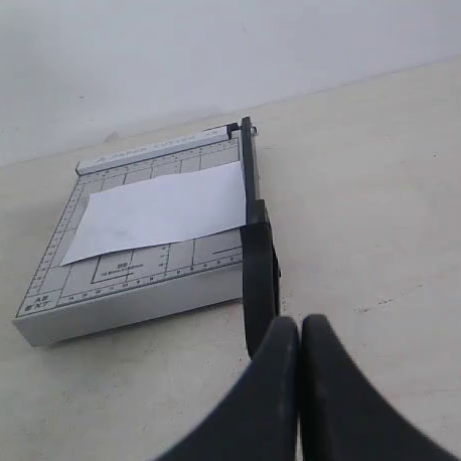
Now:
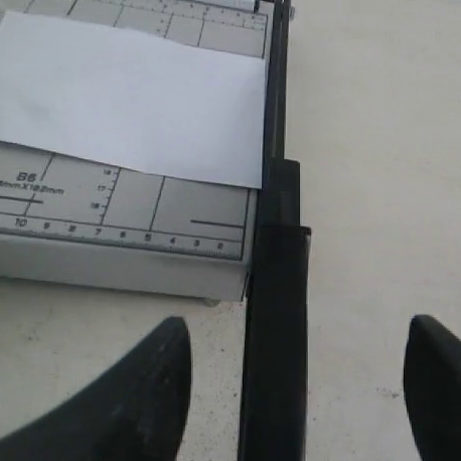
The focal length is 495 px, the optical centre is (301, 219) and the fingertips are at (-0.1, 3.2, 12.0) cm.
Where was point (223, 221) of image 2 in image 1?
[231, 247]
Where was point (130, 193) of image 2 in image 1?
[178, 253]
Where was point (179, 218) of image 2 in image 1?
[206, 254]
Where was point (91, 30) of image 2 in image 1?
[138, 185]
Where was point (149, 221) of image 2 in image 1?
[191, 261]
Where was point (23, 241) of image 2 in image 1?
[128, 292]
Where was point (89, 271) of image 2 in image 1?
[168, 302]
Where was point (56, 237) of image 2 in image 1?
[144, 284]
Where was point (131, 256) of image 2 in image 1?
[185, 280]
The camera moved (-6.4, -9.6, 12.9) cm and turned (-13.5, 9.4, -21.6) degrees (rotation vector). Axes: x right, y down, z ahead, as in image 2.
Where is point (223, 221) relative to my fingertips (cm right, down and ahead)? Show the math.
In image 1: (231, 247)
Lens distortion: small
Without the rotation = (231, 247) rotated by (13.5, -9.4, 21.6) degrees = (161, 85)
Parallax in y = 85 - 221 = -136 px
Pixels from centre = 85 - 219 = -134 px
Depth = (focal length * move down - pixels from centre * move ahead) / parallax = (495 * (-9.6) - (-134) * 12.9) / (-136) = (-4752 - (-1728.6)) / (-136) = -3023.4 / (-136) = 22.2 cm
Right of the camera = (x - centre x) * depth / focal length = (223 - 301) * 22.2 / 495 = -3.5 cm
Down from the camera = (y - centre y) * depth / focal length = (221 - 219) * 22.2 / 495 = 0.1 cm
Offset = (right, down, depth) - fingertips = (-3.5, 0.1, 22.2) - (-0.1, 3.2, 12.0) = (-3.4, -3.1, 10.2) cm
If I closed now, would that point be between the fingertips? no
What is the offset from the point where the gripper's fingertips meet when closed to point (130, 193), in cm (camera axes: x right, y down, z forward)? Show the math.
In image 1: (178, 253)
Lens distortion: small
Without the rotation = (178, 253) rotated by (13.5, -9.4, 21.6) degrees = (103, 68)
Parallax in y = 68 - 193 = -125 px
Pixels from centre = 68 - 219 = -151 px
Depth = (focal length * move down - pixels from centre * move ahead) / parallax = (495 * (-9.6) - (-151) * 12.9) / (-125) = (-4752 - (-1947.9)) / (-125) = -2804.1 / (-125) = 22.4 cm
Right of the camera = (x - centre x) * depth / focal length = (130 - 301) * 22.4 / 495 = -7.7 cm
Down from the camera = (y - centre y) * depth / focal length = (193 - 219) * 22.4 / 495 = -1.2 cm
Offset = (right, down, depth) - fingertips = (-7.7, -1.2, 22.4) - (-0.1, 3.2, 12.0) = (-7.6, -4.4, 10.4) cm
If I closed now, would that point be between the fingertips? no
